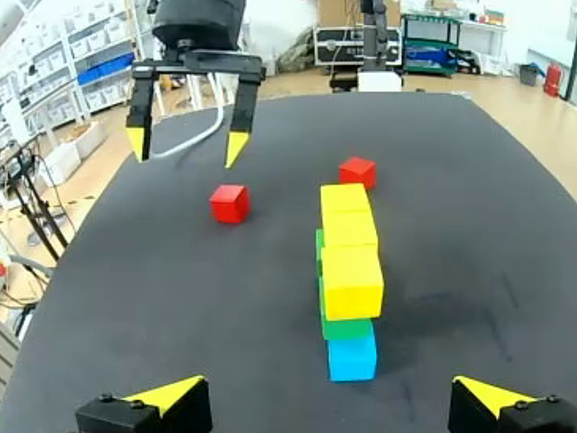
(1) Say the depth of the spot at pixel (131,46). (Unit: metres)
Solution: 3.587 m
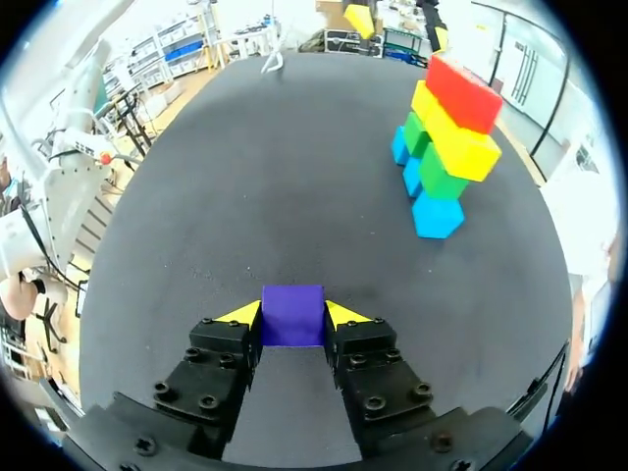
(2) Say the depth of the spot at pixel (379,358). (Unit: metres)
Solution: 0.062 m
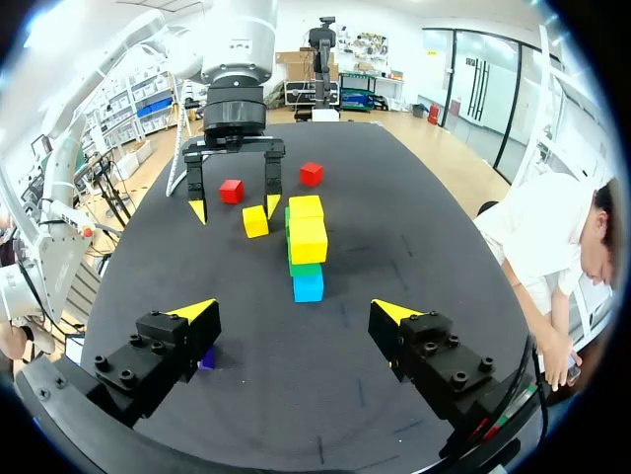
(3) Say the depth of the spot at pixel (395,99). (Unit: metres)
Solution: 3.385 m
